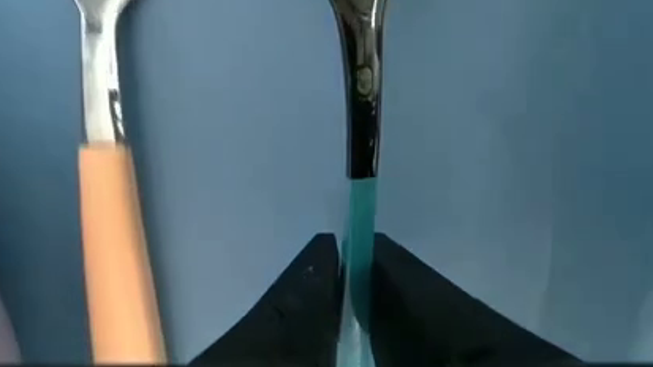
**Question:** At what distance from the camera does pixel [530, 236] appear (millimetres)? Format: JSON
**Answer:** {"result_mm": 120}

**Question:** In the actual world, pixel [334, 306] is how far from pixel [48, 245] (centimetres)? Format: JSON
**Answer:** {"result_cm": 9.3}

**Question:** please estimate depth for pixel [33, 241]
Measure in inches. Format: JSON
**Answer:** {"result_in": 5.2}

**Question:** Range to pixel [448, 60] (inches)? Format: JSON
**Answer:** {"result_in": 4.3}

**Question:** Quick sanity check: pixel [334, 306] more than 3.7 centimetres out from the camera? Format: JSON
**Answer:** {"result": true}

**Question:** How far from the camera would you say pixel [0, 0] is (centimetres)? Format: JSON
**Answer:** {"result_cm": 11.0}

